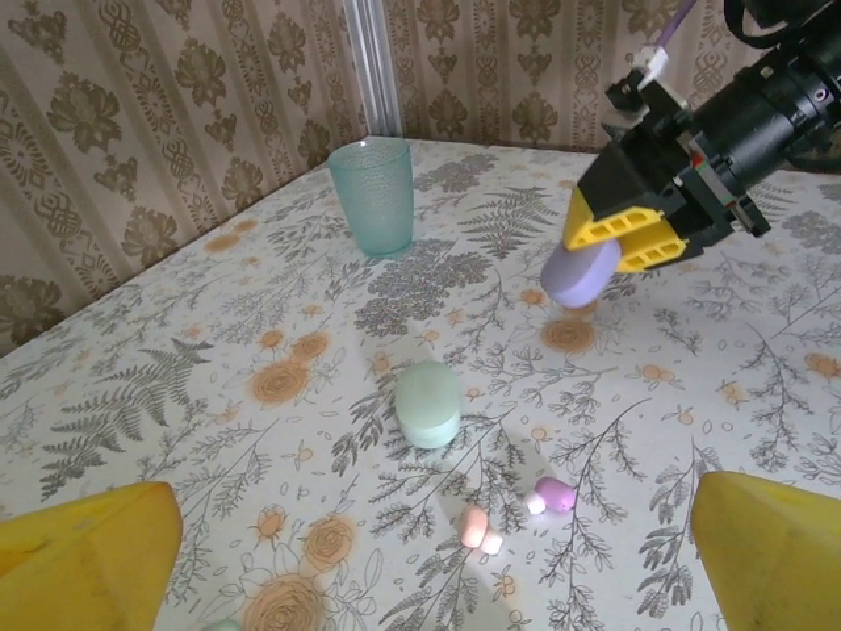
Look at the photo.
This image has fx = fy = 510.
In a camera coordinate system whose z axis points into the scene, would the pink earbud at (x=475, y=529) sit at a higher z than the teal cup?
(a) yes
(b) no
b
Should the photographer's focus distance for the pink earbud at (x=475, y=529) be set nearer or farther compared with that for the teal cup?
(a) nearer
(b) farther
a
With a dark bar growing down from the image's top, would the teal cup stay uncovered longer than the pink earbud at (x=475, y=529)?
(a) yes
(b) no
b
